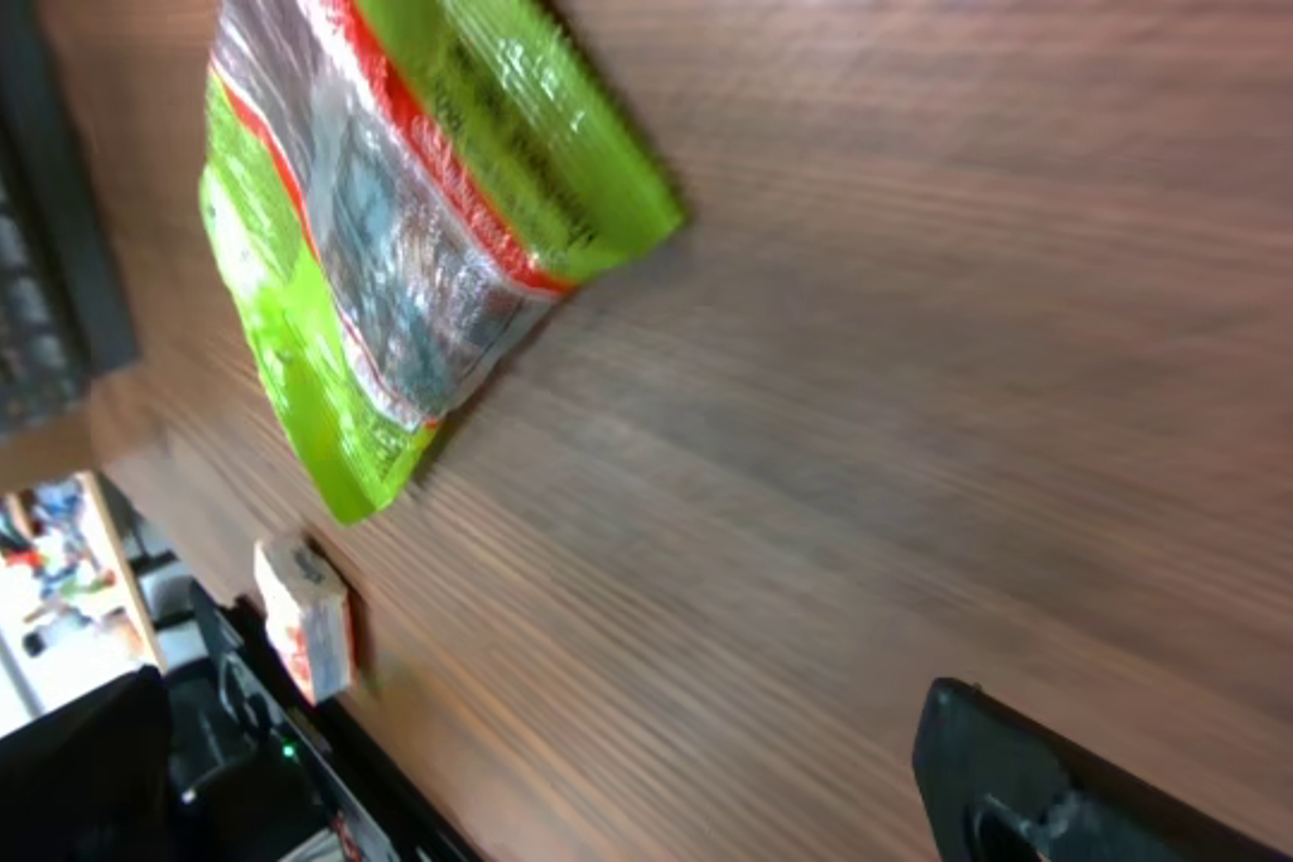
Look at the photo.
> Is the small orange-and-white box at <302, 590> neither right of the centre nor in the exact middle of the photo?
yes
> If the small orange-and-white box at <302, 590> were pushed directly toward the centre of the photo, which way would it move in the image, right or left?
right
> If this photo were cut into a left photo and a right photo, which one, right or left, would the green packet at <432, 183> mostly fit into?
left
